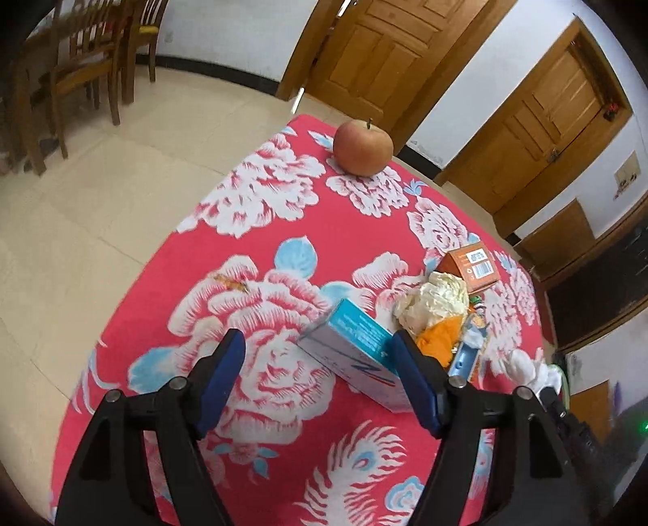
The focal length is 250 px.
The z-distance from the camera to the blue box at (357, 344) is 11.9 cm.
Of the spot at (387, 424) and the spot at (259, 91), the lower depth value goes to the spot at (387, 424).
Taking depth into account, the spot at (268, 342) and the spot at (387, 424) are 10.3 cm apart.
